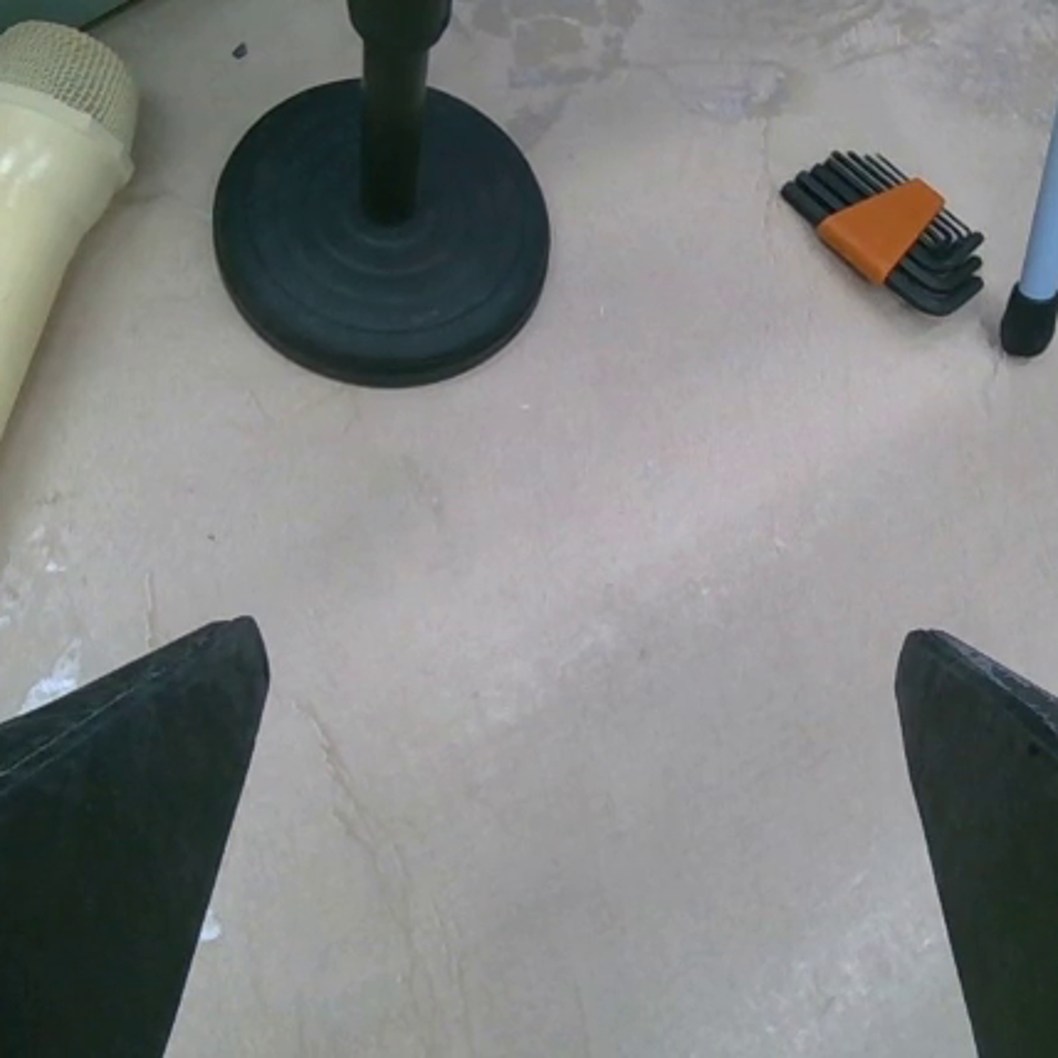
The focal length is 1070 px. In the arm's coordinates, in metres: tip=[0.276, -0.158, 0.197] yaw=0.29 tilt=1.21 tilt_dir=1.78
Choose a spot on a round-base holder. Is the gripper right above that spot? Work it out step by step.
Round-base holder: at (389, 305)
Spot straight below the gripper: (472, 763)
Offset right in the picture ~ -0.035 m
Offset up in the picture ~ 0.137 m
Picture right, in the arm's axes = (cos(yaw), sin(yaw)) = (cos(0.29), sin(0.29)) = (0.958, 0.286)
Picture up, in the arm's axes = (-sin(yaw), cos(yaw)) = (-0.286, 0.958)
Move = offset right * picture right + offset up * picture up = -0.035 * (0.958, 0.286) + 0.137 * (-0.286, 0.958) = (-0.073, 0.121) m
New position = tip + move = (0.276, -0.158) + (-0.073, 0.121) = (0.203, -0.037) m
Distance to move = sqrt((-0.073)**2 + 0.121**2) = 0.141 m
Lined up (within 0.02 m)? 0.141 >= 0.02, so no
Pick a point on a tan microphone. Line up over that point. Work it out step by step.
Tan microphone: at (45, 100)
Spot straight below the gripper: (472, 763)
Offset right in the picture ~ -0.134 m
Offset up in the picture ~ 0.173 m
Picture right, in the arm's axes = (cos(yaw), sin(yaw)) = (cos(0.29), sin(0.29)) = (0.958, 0.286)
Picture up, in the arm's axes = (-sin(yaw), cos(yaw)) = (-0.286, 0.958)
Move = offset right * picture right + offset up * picture up = -0.134 * (0.958, 0.286) + 0.173 * (-0.286, 0.958) = (-0.178, 0.127) m
New position = tip + move = (0.276, -0.158) + (-0.178, 0.127) = (0.098, -0.031) m
Distance to move = sqrt((-0.178)**2 + 0.127**2) = 0.219 m
Lined up to begin with (within 0.02 m)? 0.219 >= 0.02, so no
